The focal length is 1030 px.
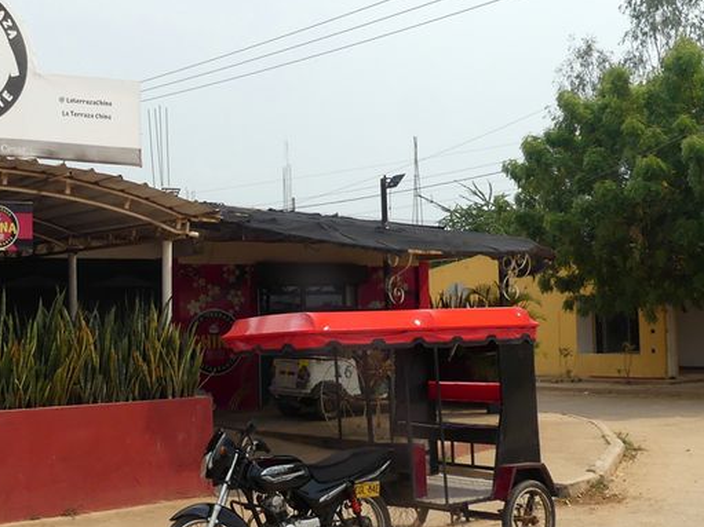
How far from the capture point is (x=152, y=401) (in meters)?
9.99

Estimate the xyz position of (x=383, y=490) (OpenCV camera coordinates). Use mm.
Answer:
(242, 1786, 8122)

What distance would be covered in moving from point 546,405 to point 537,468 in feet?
49.2

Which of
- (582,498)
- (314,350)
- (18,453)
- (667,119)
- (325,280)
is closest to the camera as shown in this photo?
(314,350)

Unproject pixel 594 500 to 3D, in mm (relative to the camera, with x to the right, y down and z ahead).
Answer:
(2534, 2501, 11148)

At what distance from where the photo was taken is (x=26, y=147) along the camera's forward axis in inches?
450

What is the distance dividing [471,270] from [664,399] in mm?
9088

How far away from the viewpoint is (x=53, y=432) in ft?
30.5

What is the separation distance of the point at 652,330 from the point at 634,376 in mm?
1397

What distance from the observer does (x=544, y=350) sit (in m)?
32.7

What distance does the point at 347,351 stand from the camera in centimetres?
762

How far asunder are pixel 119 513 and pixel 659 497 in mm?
5666

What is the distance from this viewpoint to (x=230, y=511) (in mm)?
6972

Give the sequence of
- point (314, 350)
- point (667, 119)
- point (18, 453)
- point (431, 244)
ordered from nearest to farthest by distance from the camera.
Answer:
1. point (314, 350)
2. point (18, 453)
3. point (431, 244)
4. point (667, 119)

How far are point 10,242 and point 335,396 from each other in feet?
11.4

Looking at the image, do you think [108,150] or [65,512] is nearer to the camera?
[65,512]

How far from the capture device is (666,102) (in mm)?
24493

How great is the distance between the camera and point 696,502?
1072 centimetres

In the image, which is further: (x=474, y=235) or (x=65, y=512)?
(x=474, y=235)

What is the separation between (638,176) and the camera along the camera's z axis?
22569 millimetres

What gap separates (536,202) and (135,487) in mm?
18720

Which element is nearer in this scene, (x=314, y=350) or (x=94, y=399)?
(x=314, y=350)

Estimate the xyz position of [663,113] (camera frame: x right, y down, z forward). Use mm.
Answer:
(7079, -3437, 24548)
